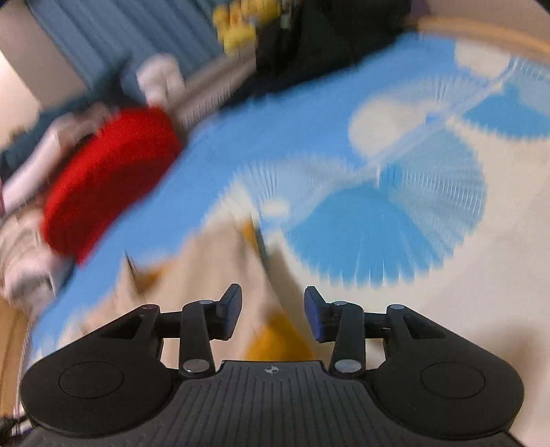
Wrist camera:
From the look of it, the spot at pixel 450,274 is 7 inches from the camera.
The depth gap between the spot at pixel 267,418 and the farther spot at pixel 88,123 is 23 inches.
The spot at pixel 117,149 lies at roughly 23 inches from the camera.
A string stretched from the spot at pixel 88,123 to the spot at pixel 307,161 would measure 30 inches.
Between the spot at pixel 267,418 and the spot at pixel 65,302, the distance is 38 inches.
